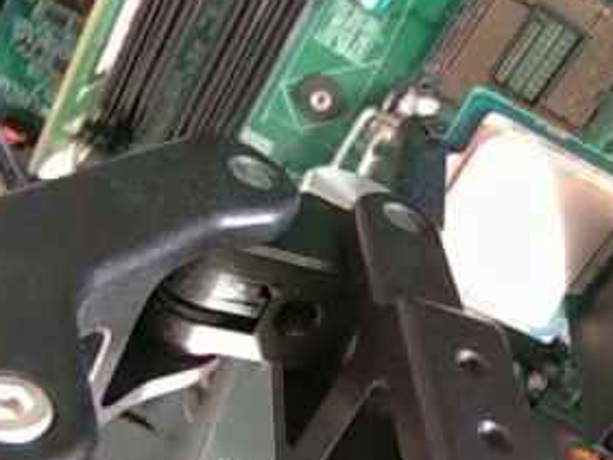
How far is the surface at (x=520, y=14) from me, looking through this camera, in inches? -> 7.7
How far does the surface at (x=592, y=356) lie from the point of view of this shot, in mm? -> 140
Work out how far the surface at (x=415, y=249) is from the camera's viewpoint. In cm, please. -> 10.7
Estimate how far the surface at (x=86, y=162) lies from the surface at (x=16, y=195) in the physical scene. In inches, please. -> 5.0
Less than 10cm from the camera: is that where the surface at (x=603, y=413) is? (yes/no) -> No.
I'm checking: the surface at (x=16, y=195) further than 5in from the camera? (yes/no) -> No.
